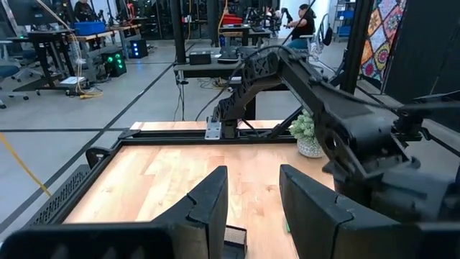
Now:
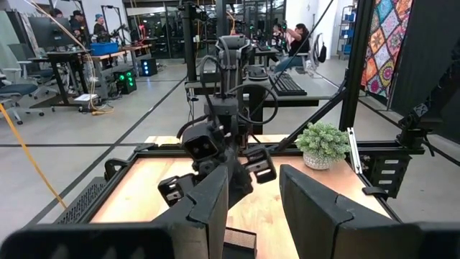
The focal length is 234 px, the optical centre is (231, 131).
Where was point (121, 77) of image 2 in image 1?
[110, 59]
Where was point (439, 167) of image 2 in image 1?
[430, 152]
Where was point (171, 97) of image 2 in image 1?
[163, 80]
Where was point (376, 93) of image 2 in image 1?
[371, 76]
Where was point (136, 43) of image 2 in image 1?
[125, 23]
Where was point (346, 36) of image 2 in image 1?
[341, 17]
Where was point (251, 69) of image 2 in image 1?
[244, 51]
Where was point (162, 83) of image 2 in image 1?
[153, 65]
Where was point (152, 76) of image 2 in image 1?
[142, 58]
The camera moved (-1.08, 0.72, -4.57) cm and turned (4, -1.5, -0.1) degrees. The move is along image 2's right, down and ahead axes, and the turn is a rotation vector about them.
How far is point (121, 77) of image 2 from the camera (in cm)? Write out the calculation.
Same point in image 1: (110, 59)
Lens distortion: small
Corrected for the turn = (110, 59) rotated by (-4, 1.5, 0.1) degrees = (120, 77)
Shift in x = 120 − 121 = -1 px, too small to triangulate
Estimated depth ≈ 463.7 cm
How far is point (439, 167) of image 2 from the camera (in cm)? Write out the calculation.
Same point in image 1: (430, 152)
Lens distortion: small
Corrected for the turn = (430, 152) rotated by (-4, 1.5, 0.1) degrees = (443, 170)
Shift in x = 443 − 439 = 4 px, too small to triangulate
Estimated depth ≈ 215.0 cm
